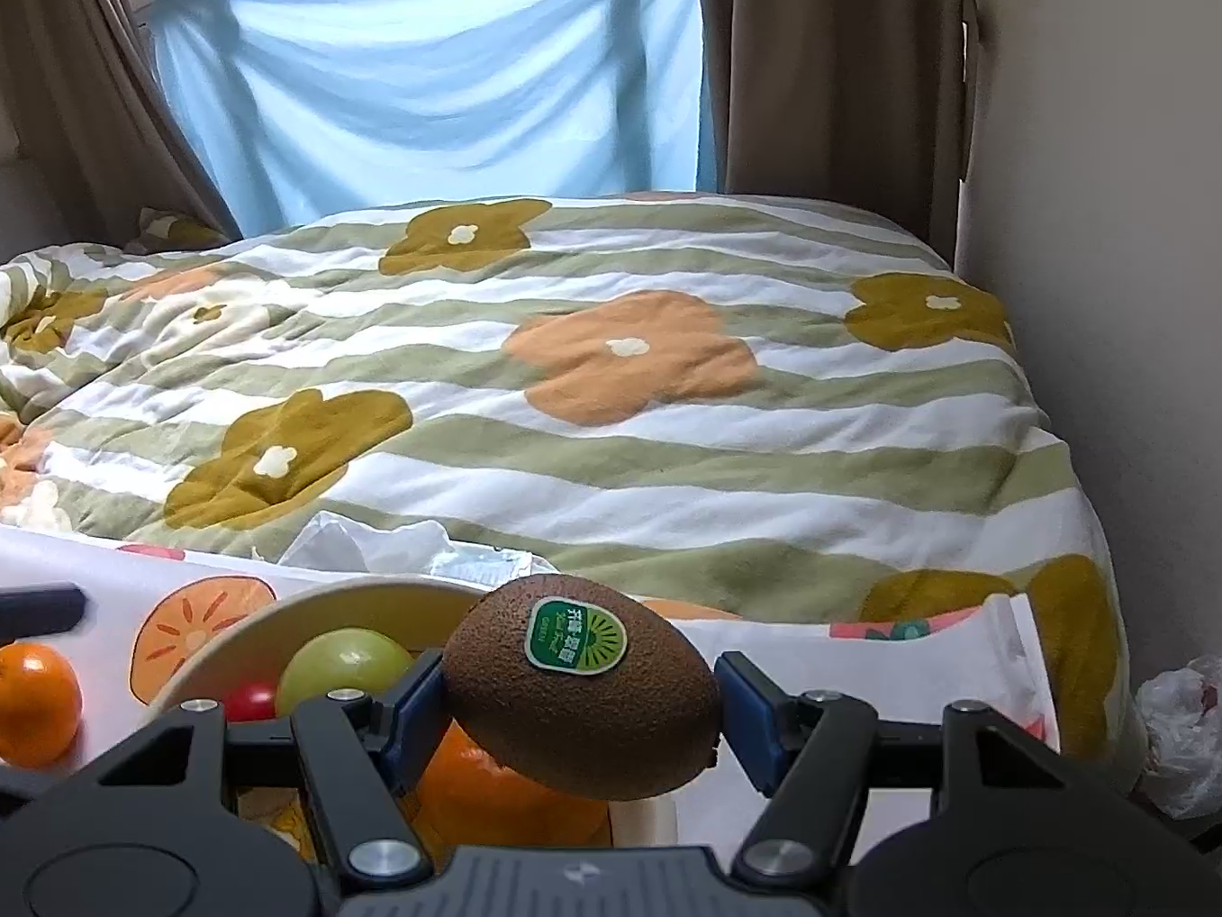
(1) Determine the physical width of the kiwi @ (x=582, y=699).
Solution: around 2.2 inches
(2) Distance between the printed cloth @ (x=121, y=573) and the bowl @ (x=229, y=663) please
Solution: around 5.9 inches
